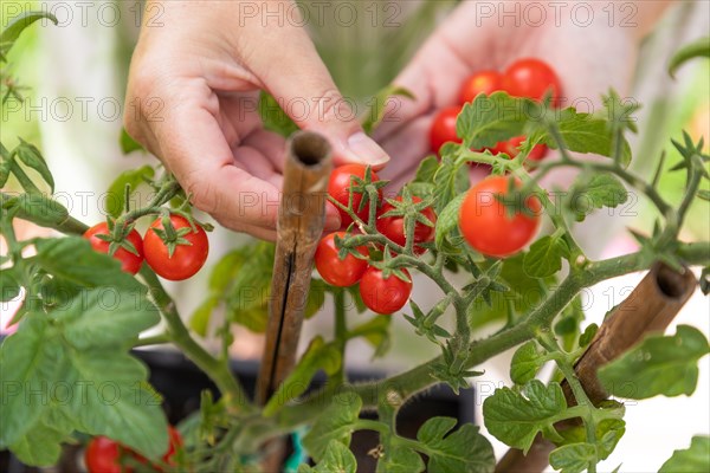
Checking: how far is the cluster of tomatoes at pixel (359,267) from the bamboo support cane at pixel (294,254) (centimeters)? 3.3 cm
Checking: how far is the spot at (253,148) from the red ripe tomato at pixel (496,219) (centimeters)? 23.4 cm
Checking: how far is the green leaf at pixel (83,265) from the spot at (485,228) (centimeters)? 14.0 cm
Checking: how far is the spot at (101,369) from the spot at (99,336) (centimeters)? 1.1 cm
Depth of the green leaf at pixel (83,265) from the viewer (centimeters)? 40.6 cm
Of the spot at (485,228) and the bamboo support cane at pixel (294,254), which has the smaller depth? the spot at (485,228)
